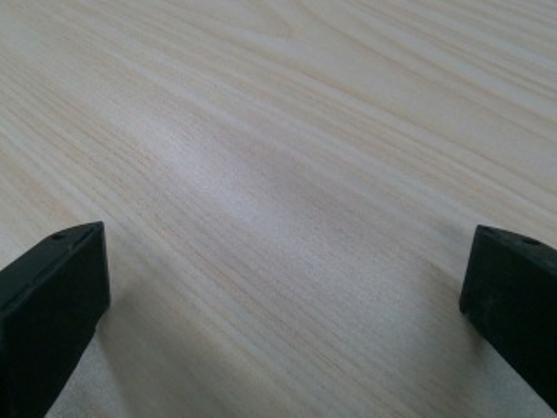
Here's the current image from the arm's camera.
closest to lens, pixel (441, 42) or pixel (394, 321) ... pixel (394, 321)
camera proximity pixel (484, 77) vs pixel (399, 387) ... pixel (399, 387)
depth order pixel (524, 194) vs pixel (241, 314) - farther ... pixel (524, 194)
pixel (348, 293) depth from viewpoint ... 10 cm
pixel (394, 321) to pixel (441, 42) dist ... 11 cm
